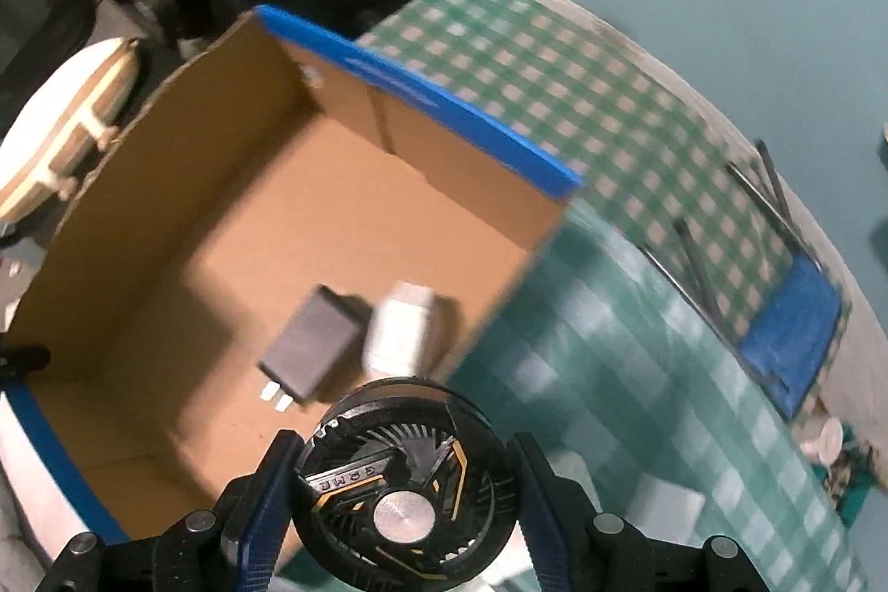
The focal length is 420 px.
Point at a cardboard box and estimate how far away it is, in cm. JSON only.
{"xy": [217, 249], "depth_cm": 28.6}
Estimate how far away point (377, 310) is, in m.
0.273
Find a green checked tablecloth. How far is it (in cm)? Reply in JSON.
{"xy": [626, 317], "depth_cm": 26.1}
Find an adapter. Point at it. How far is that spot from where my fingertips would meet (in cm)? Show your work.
Where the fingertips would meet: at (407, 451), depth ≈ 12.9 cm
Adapter: at (313, 343), depth ≈ 23.4 cm
Ahead = object depth − fingertip depth = 23.4 − 12.9 = 10.5 cm
Right of the fingertips ≈ -5.3 cm
Down from the fingertips ≈ -3.2 cm
Total distance = √(ahead² + right² + down²) = √(10.5² + (-5.3)² + (-3.2)²) = 12.2 cm
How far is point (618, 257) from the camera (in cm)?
26.4
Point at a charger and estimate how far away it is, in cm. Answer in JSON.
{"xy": [405, 323], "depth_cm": 21.9}
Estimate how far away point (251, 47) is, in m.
0.210
